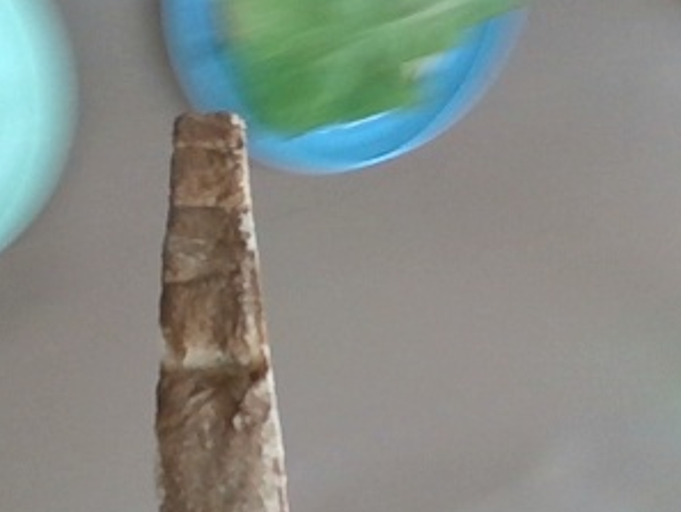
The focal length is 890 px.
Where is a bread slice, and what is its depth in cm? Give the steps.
Location: (221, 446)
Endpoints: (160, 390), (274, 386)
Apparent size = sqrt((274 - 160)**2 + (390 - 386)**2) = 114 px
Actual size ~ 1.8 cm
Distance from the camera = focal length * actual size / apparent size = 890 * 1.8 / 114 = 14.1 cm
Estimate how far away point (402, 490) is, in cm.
69.0
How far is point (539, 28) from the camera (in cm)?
55.7
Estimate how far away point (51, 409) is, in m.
0.527
